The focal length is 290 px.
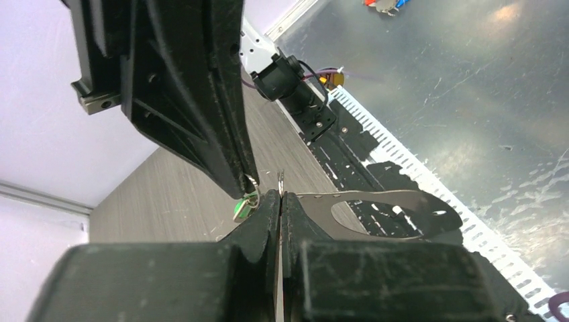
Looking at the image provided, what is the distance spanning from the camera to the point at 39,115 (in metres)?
0.709

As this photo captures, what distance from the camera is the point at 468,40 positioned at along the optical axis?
484 mm

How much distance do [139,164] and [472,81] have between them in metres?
0.881

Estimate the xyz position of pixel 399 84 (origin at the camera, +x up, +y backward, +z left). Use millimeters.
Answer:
(142, -520, -208)

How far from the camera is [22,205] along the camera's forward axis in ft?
2.664

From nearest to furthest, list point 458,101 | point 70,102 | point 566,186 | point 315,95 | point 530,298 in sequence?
point 530,298, point 566,186, point 458,101, point 315,95, point 70,102

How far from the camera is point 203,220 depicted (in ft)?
2.119

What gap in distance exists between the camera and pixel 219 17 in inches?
5.01

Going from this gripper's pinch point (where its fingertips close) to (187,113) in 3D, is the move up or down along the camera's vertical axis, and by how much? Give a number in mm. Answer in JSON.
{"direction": "up", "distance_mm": 45}

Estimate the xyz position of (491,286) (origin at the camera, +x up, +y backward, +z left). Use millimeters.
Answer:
(-147, -341, -247)

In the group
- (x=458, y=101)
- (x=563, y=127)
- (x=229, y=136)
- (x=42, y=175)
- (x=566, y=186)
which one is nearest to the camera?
(x=229, y=136)

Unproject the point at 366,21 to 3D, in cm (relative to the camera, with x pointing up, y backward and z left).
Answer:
(30.7, -62.8, -17.8)

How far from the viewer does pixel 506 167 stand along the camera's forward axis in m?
0.381

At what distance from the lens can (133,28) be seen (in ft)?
0.395

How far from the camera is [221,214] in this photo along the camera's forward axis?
24.56 inches

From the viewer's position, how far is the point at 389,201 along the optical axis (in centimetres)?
44.5

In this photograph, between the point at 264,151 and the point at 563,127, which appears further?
the point at 264,151

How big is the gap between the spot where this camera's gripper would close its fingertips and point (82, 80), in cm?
12.1

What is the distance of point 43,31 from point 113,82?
0.655 meters

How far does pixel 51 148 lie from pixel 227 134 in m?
0.866

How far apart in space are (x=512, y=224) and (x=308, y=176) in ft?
1.014

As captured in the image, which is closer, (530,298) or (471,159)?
(530,298)

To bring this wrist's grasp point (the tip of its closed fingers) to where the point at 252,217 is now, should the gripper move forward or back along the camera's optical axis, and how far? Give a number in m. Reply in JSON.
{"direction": "back", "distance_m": 0.043}

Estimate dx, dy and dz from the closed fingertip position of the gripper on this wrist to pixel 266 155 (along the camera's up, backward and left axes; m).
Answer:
(0.034, -0.476, 0.035)

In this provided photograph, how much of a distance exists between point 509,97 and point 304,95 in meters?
0.331

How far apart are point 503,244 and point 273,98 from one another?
403 millimetres
